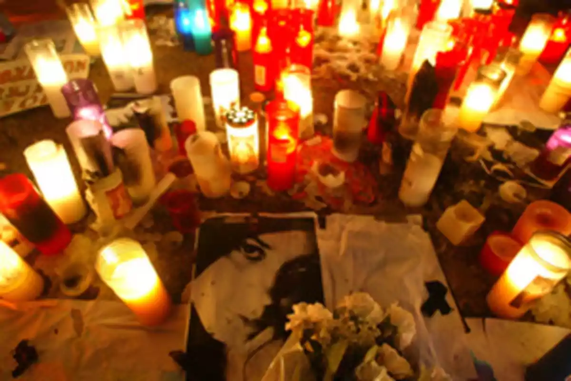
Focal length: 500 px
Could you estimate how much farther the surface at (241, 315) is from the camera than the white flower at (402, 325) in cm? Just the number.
22.1
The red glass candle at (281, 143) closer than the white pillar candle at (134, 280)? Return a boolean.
False
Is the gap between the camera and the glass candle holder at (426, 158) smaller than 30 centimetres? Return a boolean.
False
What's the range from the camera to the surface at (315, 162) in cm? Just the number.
104.1
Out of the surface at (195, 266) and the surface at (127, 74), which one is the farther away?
surface at (127, 74)
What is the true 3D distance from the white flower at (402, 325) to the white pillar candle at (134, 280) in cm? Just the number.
37.2
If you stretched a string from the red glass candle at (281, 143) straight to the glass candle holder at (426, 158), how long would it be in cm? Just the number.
25.4
